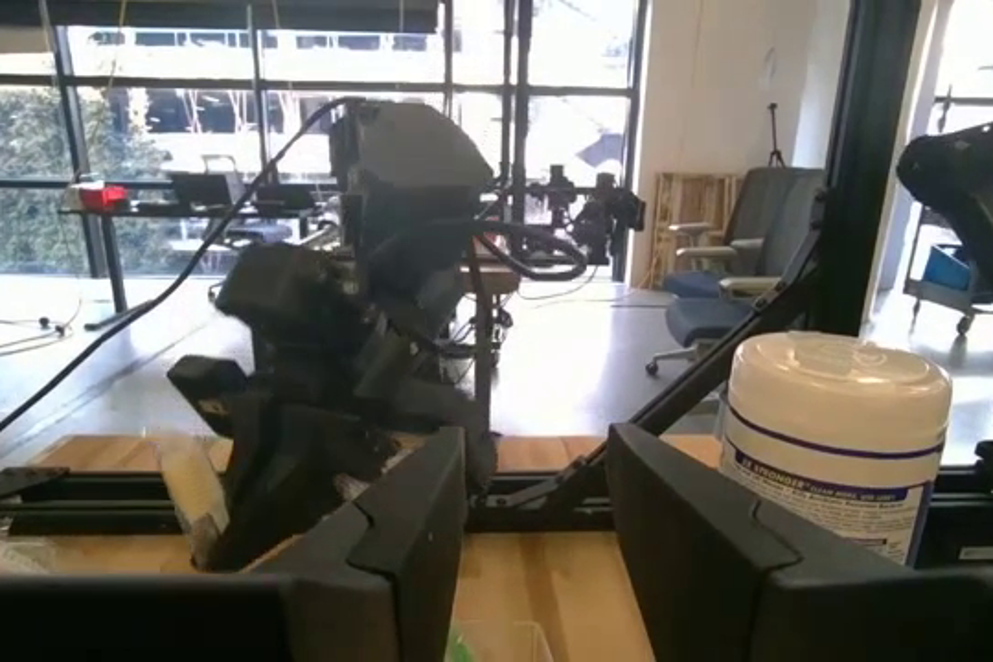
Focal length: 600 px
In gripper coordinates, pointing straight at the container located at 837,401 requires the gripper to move down.
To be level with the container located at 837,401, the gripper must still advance 16 centimeters.
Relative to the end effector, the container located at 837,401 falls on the right.
